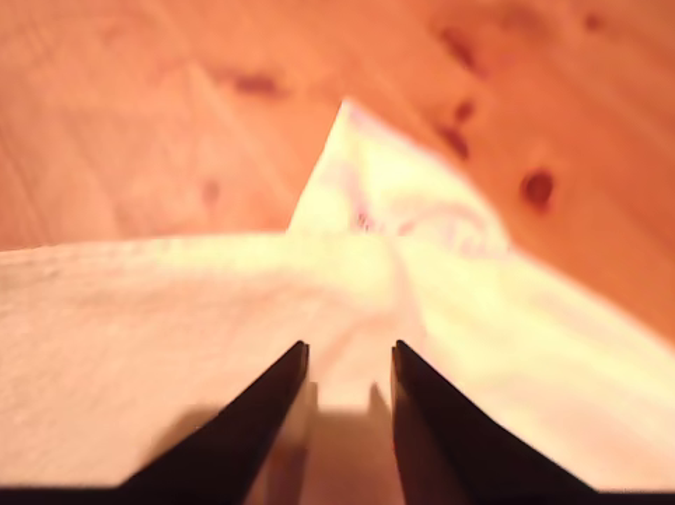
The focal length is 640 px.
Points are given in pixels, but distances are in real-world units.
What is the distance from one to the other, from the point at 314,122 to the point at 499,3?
0.156 metres

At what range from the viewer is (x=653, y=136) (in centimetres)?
36.0

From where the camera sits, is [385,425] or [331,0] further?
[331,0]

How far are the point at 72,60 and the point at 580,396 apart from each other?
15.03 inches

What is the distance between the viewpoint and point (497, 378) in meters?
0.301

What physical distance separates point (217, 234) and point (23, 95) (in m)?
0.184

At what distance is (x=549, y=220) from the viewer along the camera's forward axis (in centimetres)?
34.0

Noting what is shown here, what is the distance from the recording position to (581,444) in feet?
0.937

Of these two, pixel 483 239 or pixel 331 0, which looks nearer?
pixel 483 239

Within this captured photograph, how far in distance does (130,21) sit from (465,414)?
0.434 metres

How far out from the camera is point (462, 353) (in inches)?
12.11

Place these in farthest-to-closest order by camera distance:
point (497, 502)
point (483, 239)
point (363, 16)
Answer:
point (363, 16)
point (483, 239)
point (497, 502)

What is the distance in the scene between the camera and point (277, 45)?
1.399 feet

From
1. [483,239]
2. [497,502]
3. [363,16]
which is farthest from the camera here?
[363,16]

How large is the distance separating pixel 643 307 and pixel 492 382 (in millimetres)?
85

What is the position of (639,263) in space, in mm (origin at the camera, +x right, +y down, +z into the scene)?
(152, 6, 323)

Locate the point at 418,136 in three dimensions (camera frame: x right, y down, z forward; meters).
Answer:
(0.048, -0.069, 0.377)

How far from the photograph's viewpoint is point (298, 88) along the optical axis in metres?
0.405

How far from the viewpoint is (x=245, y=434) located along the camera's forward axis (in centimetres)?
9.3

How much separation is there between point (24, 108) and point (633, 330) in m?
0.387

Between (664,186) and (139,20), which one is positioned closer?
(664,186)

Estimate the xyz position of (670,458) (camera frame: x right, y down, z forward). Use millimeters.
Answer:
(143, 88, 279)

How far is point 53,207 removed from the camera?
1.231ft
